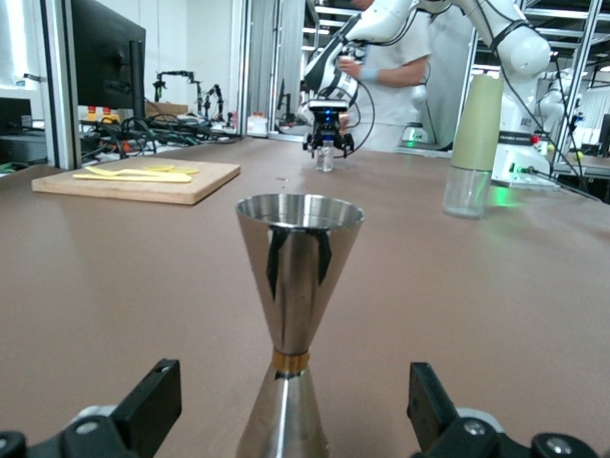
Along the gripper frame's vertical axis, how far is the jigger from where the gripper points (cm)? 6.2 up
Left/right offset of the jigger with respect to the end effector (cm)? 0.4 right
